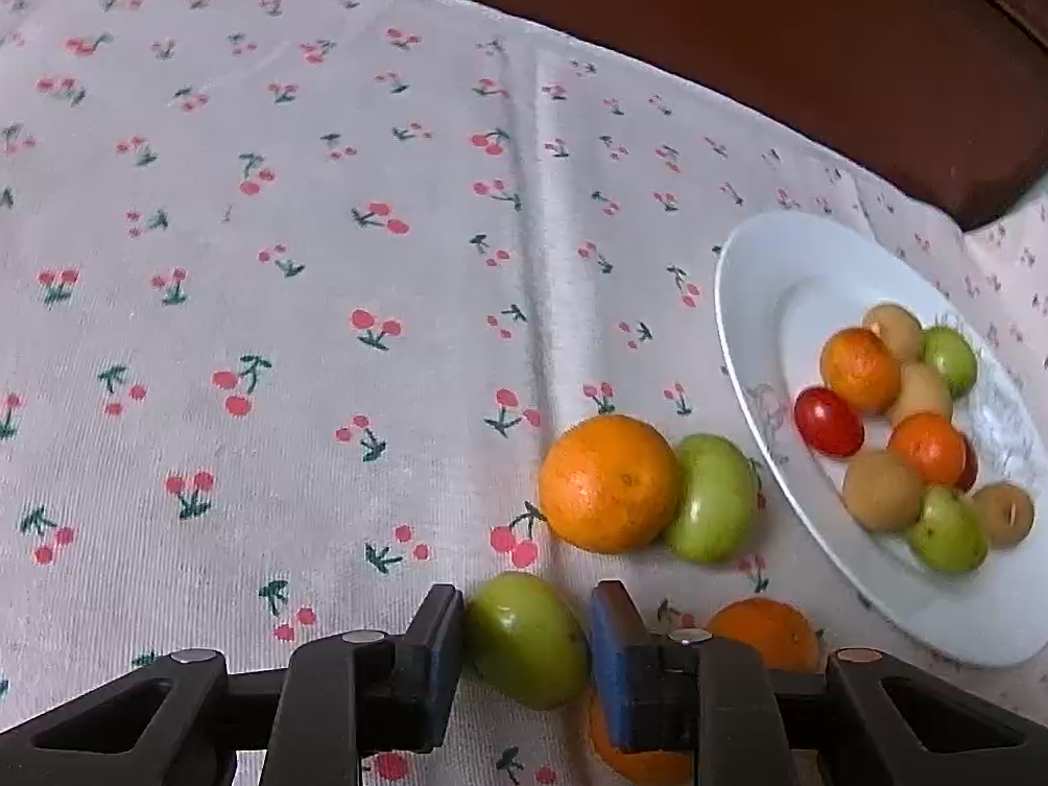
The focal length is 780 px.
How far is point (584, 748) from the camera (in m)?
0.165
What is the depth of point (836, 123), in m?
0.390
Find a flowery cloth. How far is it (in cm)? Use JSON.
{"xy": [168, 295], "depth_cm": 18.4}
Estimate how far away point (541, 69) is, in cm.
32.0
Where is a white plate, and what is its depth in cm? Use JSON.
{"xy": [794, 277], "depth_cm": 30.0}
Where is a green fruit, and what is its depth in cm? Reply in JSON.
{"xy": [522, 640], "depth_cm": 15.1}
